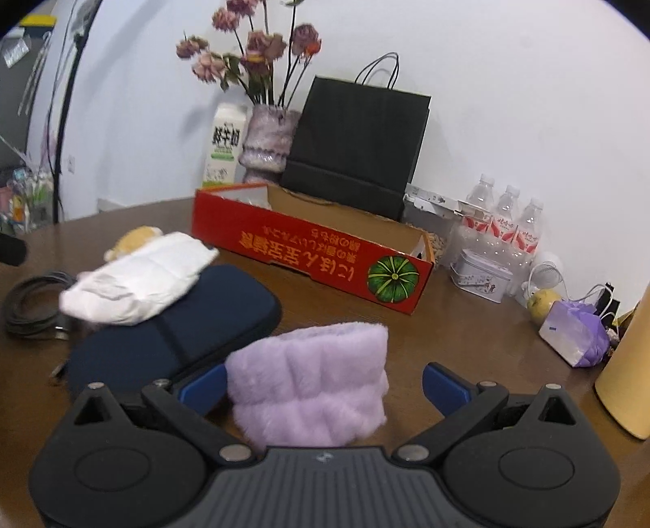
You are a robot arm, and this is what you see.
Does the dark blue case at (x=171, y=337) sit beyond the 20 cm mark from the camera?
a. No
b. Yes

a

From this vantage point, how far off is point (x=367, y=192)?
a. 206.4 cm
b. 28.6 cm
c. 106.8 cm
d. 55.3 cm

d

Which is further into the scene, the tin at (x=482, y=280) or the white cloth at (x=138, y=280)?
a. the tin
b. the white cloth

a

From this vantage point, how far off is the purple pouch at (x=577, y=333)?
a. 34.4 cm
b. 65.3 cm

a

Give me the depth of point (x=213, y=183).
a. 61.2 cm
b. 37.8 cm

a

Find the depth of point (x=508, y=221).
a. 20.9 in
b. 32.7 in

a

